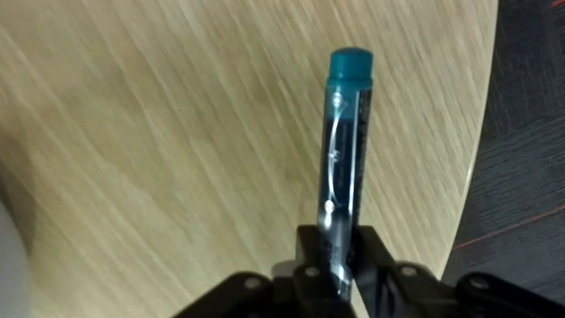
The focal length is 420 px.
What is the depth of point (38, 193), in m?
0.196
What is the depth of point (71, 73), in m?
0.171
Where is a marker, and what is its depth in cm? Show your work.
Location: (348, 95)
Edge pixels: (320, 171), (362, 175)
Span in pixels = sqrt((362 - 320)^2 + (175 - 171)^2) = 42 px
Real span ≈ 1.4 cm
Distance from the camera = focal length * real span / span in pixels = 420 * 1.4 / 42 = 14.0 cm
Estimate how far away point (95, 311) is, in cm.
22.5
